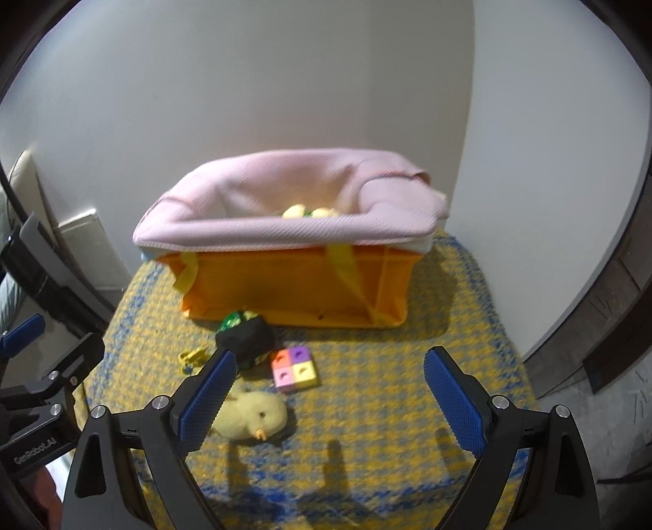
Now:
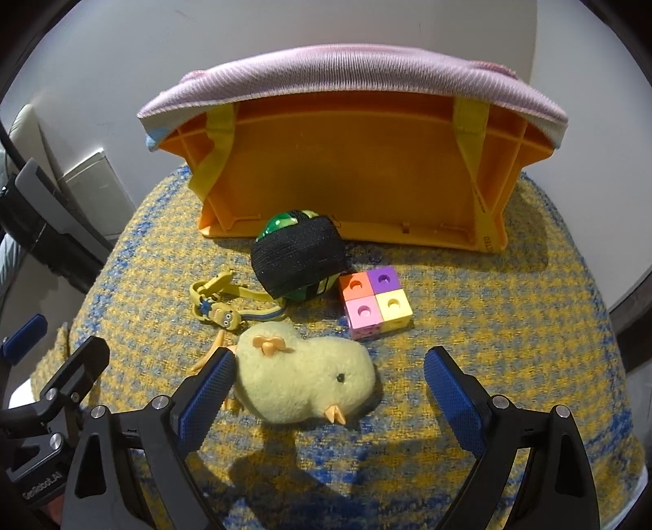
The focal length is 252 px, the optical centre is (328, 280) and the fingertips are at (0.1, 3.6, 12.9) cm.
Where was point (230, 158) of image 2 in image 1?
[198, 274]
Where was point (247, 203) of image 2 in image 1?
[214, 296]
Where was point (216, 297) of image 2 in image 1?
[196, 363]
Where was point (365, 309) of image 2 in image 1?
[285, 374]
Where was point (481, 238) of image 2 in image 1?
[376, 320]
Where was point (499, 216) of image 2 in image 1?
[393, 301]
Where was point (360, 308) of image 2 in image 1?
[282, 374]
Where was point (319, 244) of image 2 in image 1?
[253, 337]
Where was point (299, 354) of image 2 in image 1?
[239, 401]
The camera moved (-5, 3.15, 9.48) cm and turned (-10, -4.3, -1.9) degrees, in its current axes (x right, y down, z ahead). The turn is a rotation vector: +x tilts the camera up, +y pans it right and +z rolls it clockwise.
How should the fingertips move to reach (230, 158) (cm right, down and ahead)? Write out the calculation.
In image 1: (198, 274)
Lens distortion: too large to triangulate
Depth by eye ≈ 15.1 cm
Right of the camera ≈ -6.8 cm
Down from the camera ≈ -8.5 cm
From the fingertips = (right, down, depth) - fingertips = (-6.8, -8.5, 15.1) - (0.1, 3.6, 12.9) = (-6.9, -12.1, 2.2) cm
Between the fingers? no
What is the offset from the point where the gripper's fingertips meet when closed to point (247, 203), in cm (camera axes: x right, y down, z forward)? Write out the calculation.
In image 1: (214, 296)
Lens distortion: too large to triangulate
Depth by eye ≈ 19.8 cm
Right of the camera ≈ -6.9 cm
Down from the camera ≈ -6.5 cm
From the fingertips = (right, down, depth) - fingertips = (-6.9, -6.5, 19.8) - (0.1, 3.6, 12.9) = (-7.0, -10.1, 6.9) cm
Between the fingers? no
